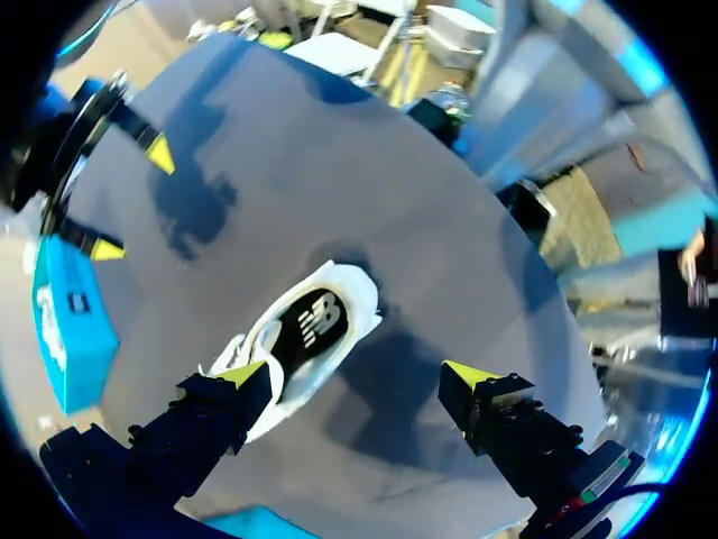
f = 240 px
I'd like the distance from the camera to the point at [395, 283]. No need to be exact.
The estimated depth of the point at [395, 283] from the camera is 28 cm.
Can you tell if the shoe @ [301, 335] is more than 30 cm away from the camera? Reply YES or NO.
NO
Depth estimate for the point at [466, 464], please. No need to be exact.
The photo places the point at [466, 464] at a depth of 26 cm.
I'd like the distance from the camera to the point at [306, 414]. No need to be exact.
From where the picture was taken, the point at [306, 414] is about 27 cm away.
